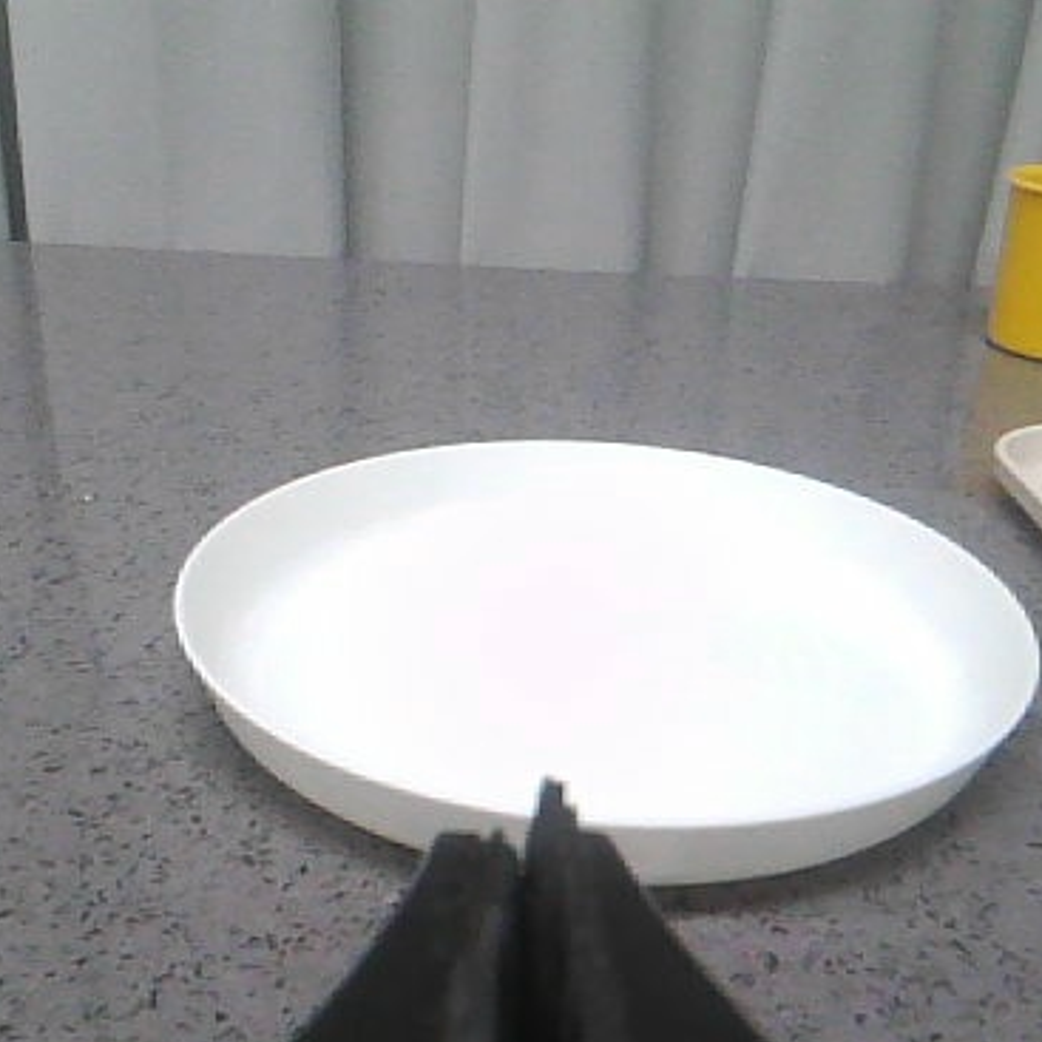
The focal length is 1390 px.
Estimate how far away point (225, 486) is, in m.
0.412
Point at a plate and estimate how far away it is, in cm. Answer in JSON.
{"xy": [609, 631], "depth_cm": 32.9}
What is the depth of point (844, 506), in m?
0.362
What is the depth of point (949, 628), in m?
0.318
